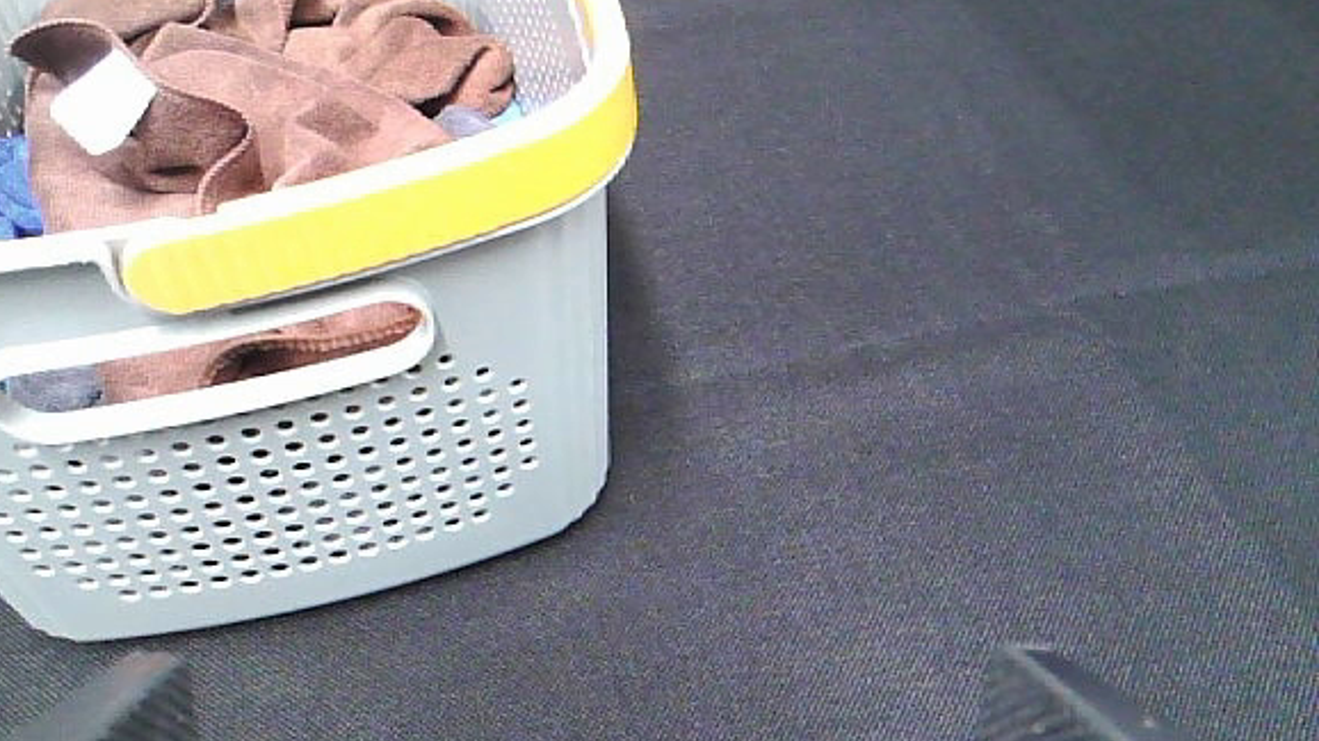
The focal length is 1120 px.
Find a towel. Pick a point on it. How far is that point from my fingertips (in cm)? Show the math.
Where the fingertips would meet: at (583, 731), depth ≈ 12.1 cm
Towel: at (318, 76), depth ≈ 51.1 cm
Forward = object depth - fingertip depth = 51.1 - 12.1 = 39.0 cm
Right of the fingertips ≈ -12.0 cm
Down from the fingertips ≈ -19.4 cm
Total distance = √(forward² + right² + down²) = √(39.0² + (-12.0)² + (-19.4)²) = 45.2 cm
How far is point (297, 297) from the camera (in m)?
0.298
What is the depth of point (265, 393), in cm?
32.7
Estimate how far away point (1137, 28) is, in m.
0.639
